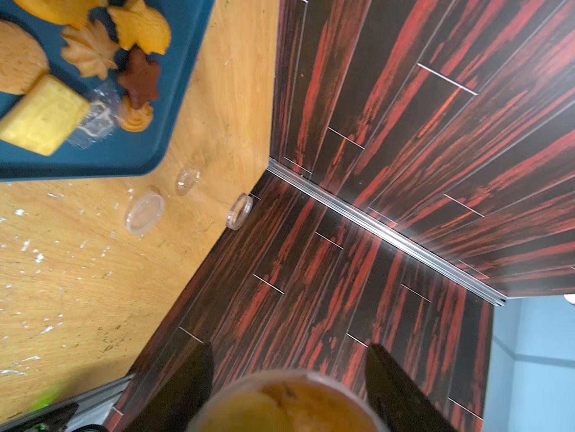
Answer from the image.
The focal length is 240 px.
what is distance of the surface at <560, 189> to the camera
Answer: About 462 millimeters.
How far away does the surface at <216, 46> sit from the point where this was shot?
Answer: About 340 millimeters.
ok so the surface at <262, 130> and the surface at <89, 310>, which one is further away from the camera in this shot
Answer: The surface at <262, 130>.
